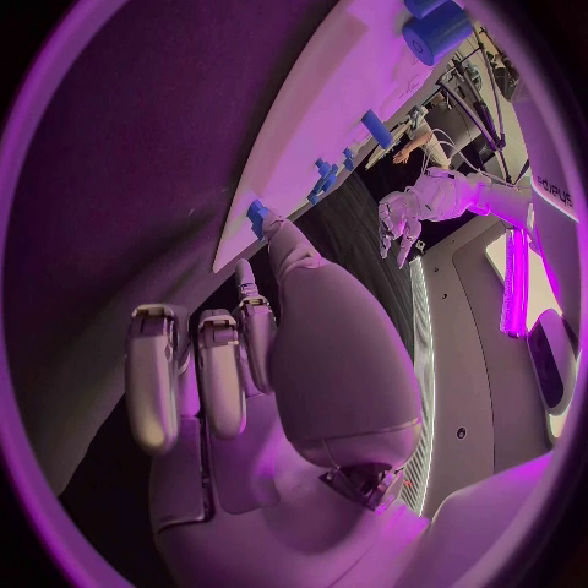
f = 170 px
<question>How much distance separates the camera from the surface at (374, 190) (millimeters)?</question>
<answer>Roughly 2392 millimeters</answer>
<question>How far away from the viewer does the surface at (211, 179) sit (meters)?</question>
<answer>Roughly 0.080 meters</answer>
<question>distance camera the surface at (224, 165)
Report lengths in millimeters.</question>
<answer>Roughly 81 millimeters</answer>
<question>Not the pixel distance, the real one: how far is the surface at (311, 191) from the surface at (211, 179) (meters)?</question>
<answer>Roughly 0.248 meters</answer>
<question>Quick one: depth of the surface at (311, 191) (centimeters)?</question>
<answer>Roughly 28.8 centimeters</answer>
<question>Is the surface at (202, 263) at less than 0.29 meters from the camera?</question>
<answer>Yes</answer>
